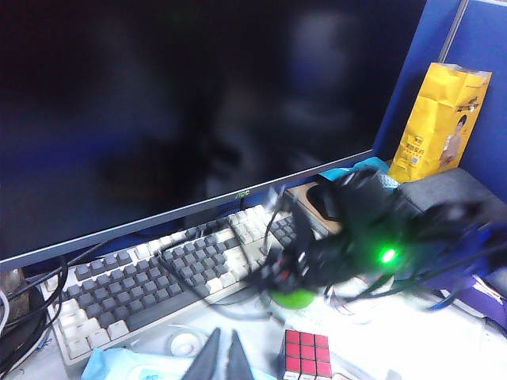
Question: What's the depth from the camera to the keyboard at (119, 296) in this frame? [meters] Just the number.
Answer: 0.497

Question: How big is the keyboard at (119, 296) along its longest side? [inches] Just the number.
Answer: 13.9

